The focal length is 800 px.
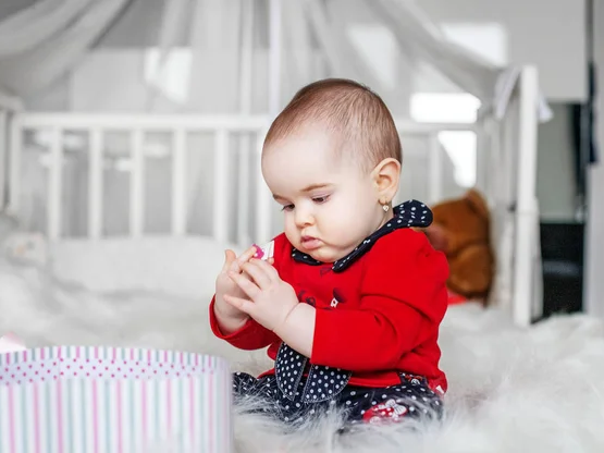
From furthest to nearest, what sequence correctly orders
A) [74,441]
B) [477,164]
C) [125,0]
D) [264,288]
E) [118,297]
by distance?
[477,164], [125,0], [118,297], [264,288], [74,441]

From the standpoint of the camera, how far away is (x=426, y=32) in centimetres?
218

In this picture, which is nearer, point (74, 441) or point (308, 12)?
point (74, 441)

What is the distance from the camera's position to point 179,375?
2.46 feet

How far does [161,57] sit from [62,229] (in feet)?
2.04

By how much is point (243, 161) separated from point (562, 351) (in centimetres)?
129

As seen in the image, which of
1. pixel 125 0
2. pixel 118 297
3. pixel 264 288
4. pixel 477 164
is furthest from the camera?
pixel 477 164

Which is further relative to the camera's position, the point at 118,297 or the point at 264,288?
the point at 118,297

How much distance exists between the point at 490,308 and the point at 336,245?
3.88ft

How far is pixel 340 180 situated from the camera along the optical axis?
87 centimetres

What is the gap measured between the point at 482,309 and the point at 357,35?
1.27m

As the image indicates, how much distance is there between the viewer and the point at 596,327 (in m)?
1.61

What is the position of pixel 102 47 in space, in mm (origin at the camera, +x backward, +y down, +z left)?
(-2595, -583, 648)

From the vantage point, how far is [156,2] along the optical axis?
253 centimetres

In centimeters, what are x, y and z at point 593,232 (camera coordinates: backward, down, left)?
(-295, 2, -107)

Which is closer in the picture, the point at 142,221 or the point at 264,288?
the point at 264,288

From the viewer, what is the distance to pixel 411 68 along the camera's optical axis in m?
2.57

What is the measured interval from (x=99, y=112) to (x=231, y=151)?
450 millimetres

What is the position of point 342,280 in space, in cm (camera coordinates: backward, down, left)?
(-91, 6, -5)

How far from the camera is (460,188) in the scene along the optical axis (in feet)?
9.18

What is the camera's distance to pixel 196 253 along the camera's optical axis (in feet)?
7.03

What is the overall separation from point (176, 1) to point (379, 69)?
2.63 ft

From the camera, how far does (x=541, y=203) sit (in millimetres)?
2966
